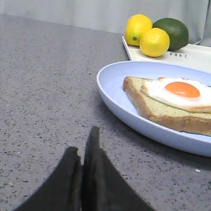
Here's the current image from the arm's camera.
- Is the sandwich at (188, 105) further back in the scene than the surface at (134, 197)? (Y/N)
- Y
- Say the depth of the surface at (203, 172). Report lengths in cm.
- 27 centimeters
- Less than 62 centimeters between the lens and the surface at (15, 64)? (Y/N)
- Y
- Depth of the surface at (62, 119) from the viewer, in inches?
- 12 inches
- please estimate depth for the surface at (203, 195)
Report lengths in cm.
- 24 centimeters
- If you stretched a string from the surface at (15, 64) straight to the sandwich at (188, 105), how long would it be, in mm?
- 255 millimeters
